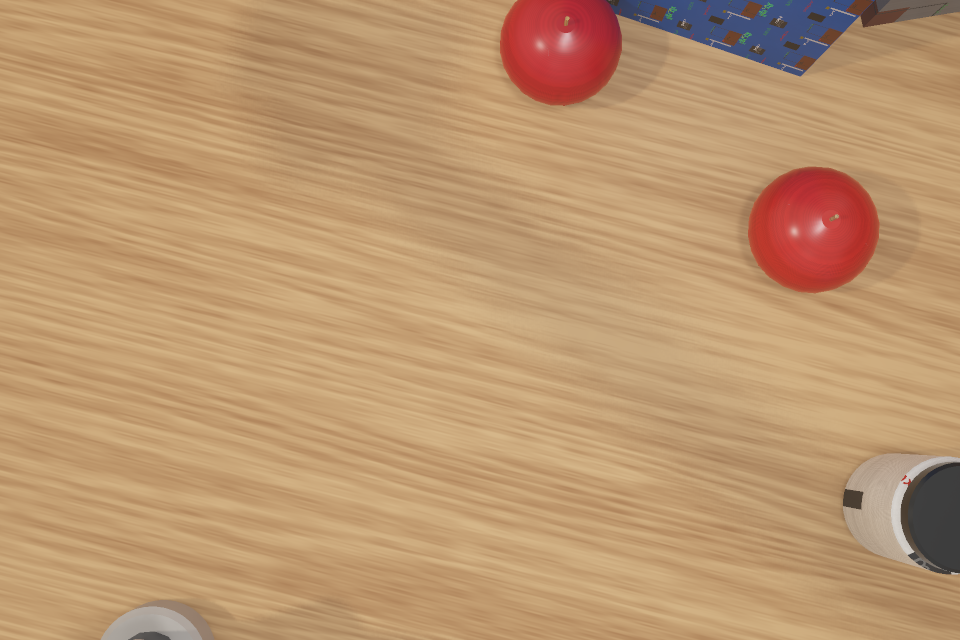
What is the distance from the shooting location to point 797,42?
0.73m

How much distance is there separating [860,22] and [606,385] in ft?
1.00

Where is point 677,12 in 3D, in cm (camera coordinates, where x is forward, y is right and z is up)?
(74.3, 12.8, 20.0)

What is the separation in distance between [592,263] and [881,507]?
0.24m

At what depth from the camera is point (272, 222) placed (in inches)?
30.04

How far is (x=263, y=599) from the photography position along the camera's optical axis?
74.0cm

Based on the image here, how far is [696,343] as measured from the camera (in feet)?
2.50

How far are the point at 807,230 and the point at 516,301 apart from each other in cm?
19.1

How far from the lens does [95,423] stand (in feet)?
2.46

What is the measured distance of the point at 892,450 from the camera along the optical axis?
2.480ft

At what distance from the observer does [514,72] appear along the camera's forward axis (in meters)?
0.73

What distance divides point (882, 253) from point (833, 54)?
14.0 cm

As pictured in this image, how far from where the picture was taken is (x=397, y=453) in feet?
2.46

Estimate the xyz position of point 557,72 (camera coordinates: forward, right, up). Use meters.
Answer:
(0.711, 0.048, 0.154)

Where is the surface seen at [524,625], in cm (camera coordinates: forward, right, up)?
(74.1, 2.9, -19.8)

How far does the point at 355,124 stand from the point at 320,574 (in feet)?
0.98

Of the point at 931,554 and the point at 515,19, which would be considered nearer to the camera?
the point at 931,554

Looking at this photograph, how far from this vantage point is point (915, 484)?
25.56 inches

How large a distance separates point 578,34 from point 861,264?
0.23 metres

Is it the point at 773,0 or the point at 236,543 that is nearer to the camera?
the point at 773,0
